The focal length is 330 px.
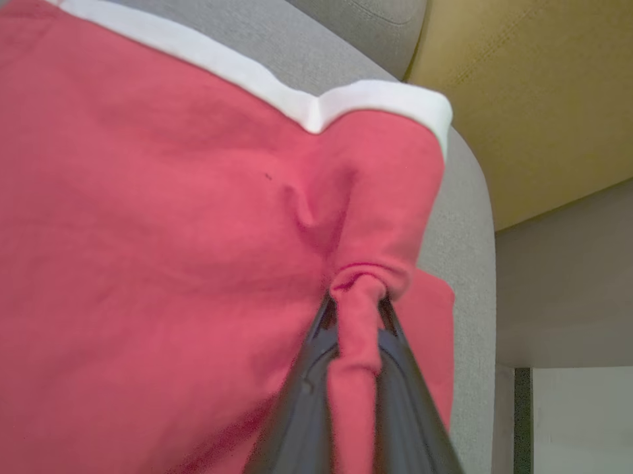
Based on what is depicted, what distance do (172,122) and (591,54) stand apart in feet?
1.210

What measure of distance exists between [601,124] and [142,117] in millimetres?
441

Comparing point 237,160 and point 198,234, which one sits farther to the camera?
point 237,160

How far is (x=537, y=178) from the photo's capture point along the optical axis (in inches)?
16.78

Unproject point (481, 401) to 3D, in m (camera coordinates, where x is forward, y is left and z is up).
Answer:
(0.215, -0.119, -0.120)

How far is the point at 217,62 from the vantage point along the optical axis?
0.598 feet

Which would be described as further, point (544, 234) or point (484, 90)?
point (544, 234)

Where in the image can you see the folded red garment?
(126,230)

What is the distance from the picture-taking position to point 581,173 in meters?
0.398

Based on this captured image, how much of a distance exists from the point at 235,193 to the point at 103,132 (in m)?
0.057

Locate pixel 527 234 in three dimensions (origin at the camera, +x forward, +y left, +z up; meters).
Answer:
(0.513, -0.354, 0.006)

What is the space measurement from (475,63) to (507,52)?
0.113 ft

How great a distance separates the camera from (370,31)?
0.394 m

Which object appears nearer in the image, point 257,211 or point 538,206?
point 257,211

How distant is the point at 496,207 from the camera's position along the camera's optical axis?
0.493m

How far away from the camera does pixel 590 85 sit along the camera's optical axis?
30.7 centimetres

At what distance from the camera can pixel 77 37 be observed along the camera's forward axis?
0.520 feet

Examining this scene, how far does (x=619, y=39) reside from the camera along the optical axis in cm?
26.8
